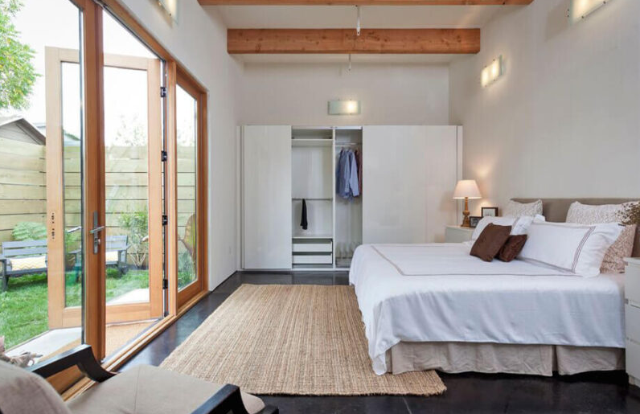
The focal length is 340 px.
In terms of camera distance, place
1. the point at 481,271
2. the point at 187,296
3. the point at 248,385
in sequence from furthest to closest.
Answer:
the point at 187,296 > the point at 481,271 > the point at 248,385

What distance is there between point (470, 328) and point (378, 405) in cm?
70

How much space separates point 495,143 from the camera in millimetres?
4218

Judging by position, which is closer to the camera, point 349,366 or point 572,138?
point 349,366

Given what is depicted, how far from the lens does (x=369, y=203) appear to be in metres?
5.01

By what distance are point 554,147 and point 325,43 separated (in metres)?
3.03

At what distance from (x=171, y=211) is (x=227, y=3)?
2.28 metres

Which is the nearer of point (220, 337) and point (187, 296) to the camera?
point (220, 337)

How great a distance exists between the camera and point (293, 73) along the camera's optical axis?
18.1 feet

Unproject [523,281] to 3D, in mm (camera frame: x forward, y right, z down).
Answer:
(2078, 1214, 446)

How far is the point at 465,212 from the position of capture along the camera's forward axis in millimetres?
4560

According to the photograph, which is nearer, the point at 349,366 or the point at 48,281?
the point at 48,281

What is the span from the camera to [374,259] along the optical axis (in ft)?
9.30

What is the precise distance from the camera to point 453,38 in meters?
4.67

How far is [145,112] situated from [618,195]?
12.2 feet

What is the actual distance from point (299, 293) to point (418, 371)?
192 cm

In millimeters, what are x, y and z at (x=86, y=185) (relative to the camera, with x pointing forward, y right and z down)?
(1995, -1366, -127)

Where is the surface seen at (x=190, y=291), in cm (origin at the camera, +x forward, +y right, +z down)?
(352, -132, 87)

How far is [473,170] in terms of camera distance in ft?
15.5

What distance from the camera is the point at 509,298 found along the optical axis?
202 cm

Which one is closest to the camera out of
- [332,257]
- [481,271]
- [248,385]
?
[248,385]

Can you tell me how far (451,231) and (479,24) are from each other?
276cm

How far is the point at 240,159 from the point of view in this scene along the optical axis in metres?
5.07
